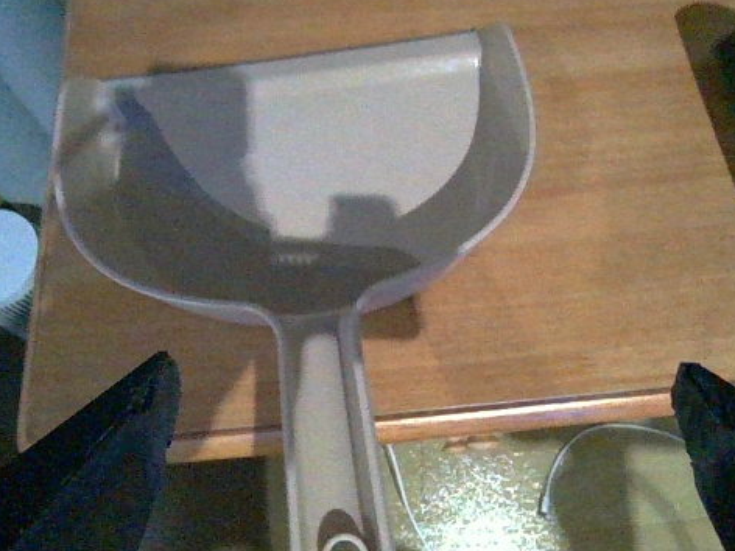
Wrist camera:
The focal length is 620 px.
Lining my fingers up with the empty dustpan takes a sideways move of 0.05 m to the left.
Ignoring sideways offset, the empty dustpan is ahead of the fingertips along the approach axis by 0.23 m.
